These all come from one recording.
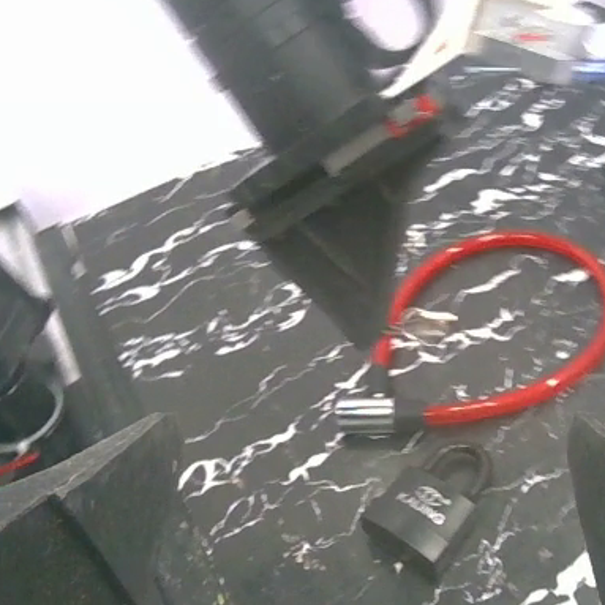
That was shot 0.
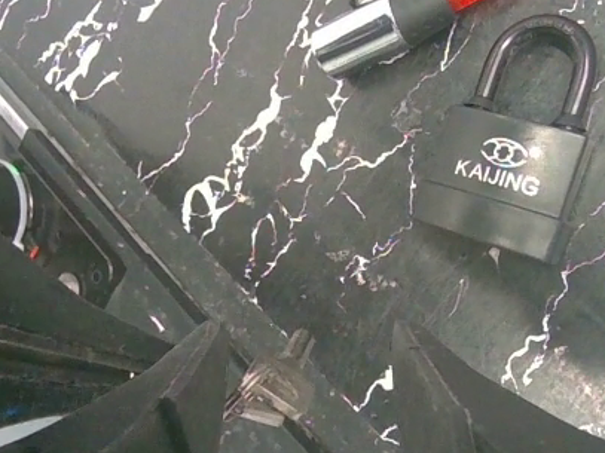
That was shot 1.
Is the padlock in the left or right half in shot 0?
right
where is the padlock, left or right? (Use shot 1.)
right
